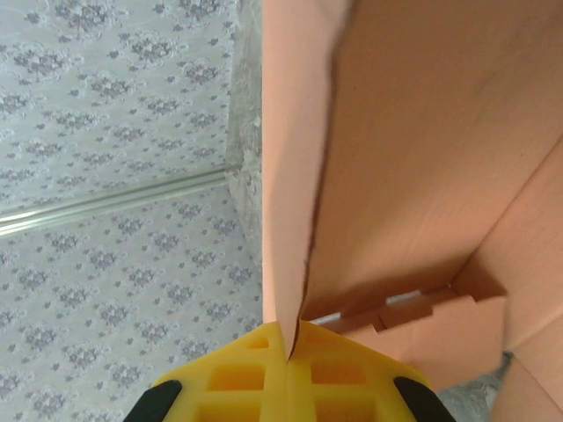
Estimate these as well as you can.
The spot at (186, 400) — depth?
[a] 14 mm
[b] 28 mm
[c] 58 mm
c
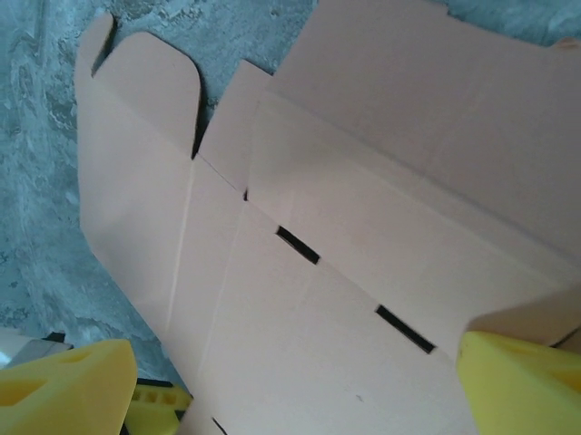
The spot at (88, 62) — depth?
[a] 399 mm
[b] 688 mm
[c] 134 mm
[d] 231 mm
d
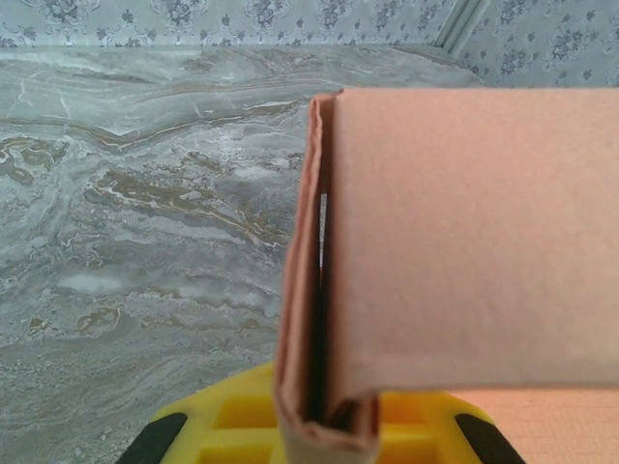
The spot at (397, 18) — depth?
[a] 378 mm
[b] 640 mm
b
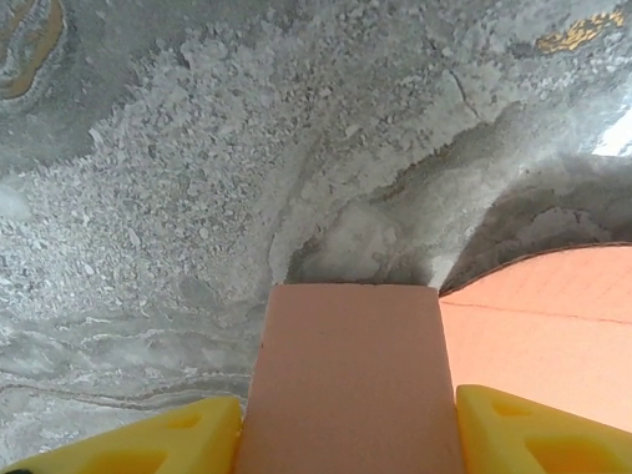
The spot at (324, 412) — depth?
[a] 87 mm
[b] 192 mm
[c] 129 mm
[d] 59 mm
a
